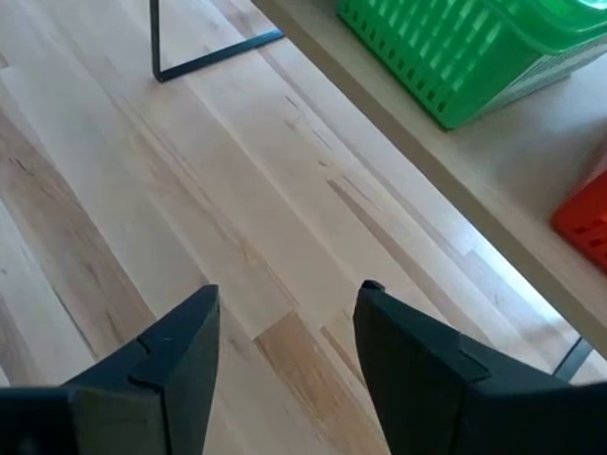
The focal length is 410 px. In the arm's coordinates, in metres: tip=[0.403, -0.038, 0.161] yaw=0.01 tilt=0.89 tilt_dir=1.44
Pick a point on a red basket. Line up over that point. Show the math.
Red basket: at (602, 218)
Where the gripper would land: (223, 396)
Offset right in the picture ≈ 0.120 m
Offset up in the picture ≈ 0.040 m
Picture right, in the arm's axes = (cos(yaw), sin(yaw)) = (cos(0.01), sin(0.01)) = (1.000, 0.010)
Picture up, in the arm's axes = (-sin(yaw), cos(yaw)) = (-0.010, 1.000)
Move = offset right × picture right + offset up × picture up = 0.120 × (1.000, 0.010) + 0.040 × (-0.010, 1.000) = (0.120, 0.041) m
New position = tip + move = (0.403, -0.038) + (0.120, 0.041) = (0.523, 0.003) m
Length of the move = √(0.120² + 0.041²) = 0.127 m
Lined up to begin with (within 0.02 m)? 0.127 ≥ 0.02, so no
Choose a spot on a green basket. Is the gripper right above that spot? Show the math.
Green basket: at (471, 51)
Where the gripper would land: (223, 396)
Offset right in the picture ≈ 0.076 m
Offset up in the picture ≈ 0.104 m
Picture right, in the arm's axes = (cos(yaw), sin(yaw)) = (cos(0.01), sin(0.01)) = (1.000, 0.010)
Picture up, in the arm's axes = (-sin(yaw), cos(yaw)) = (-0.010, 1.000)
Move = offset right × picture right + offset up × picture up = 0.076 × (1.000, 0.010) + 0.104 × (-0.010, 1.000) = (0.075, 0.105) m
New position = tip + move = (0.403, -0.038) + (0.075, 0.105) = (0.478, 0.067) m
Length of the move = √(0.075² + 0.105²) = 0.129 m
Lined up (within 0.02 m)? 0.129 ≥ 0.02, so no
